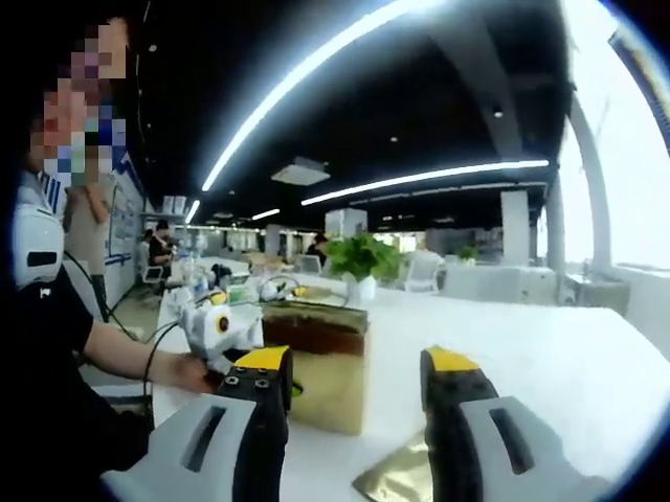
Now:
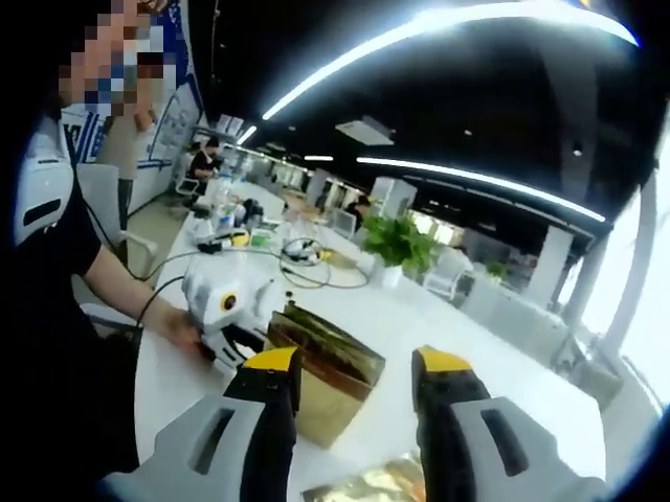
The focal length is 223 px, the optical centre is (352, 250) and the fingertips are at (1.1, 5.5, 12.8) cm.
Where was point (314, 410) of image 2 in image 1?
[324, 394]
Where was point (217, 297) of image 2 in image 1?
[211, 320]
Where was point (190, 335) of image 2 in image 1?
[196, 368]
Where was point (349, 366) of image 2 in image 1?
[339, 326]
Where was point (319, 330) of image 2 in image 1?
[304, 308]
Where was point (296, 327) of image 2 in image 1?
[285, 312]
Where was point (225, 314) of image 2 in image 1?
[222, 336]
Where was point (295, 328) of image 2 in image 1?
[284, 314]
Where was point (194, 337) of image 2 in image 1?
[200, 369]
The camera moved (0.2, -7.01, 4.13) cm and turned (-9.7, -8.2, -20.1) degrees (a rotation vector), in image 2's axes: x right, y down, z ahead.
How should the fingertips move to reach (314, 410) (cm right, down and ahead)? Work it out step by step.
Match in image 1: (324, 394)
Lens distortion: too large to triangulate
Depth by eye ≈ 19.8 cm
Right of the camera ≈ -4.3 cm
Down from the camera ≈ 17.9 cm
Offset = (right, down, depth) - fingertips = (-4.3, 17.9, 19.8) - (1.1, 5.5, 12.8) = (-5.4, 12.4, 7.0) cm
If I closed now, would that point be between the fingertips? no
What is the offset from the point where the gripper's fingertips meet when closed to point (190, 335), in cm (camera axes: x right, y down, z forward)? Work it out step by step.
Match in image 1: (196, 368)
Lens distortion: too large to triangulate
Depth by eye ≈ 23.0 cm
Right of the camera ≈ -22.6 cm
Down from the camera ≈ 11.8 cm
Offset = (right, down, depth) - fingertips = (-22.6, 11.8, 23.0) - (1.1, 5.5, 12.8) = (-23.7, 6.3, 10.2) cm
If I closed now, would that point be between the fingertips? no
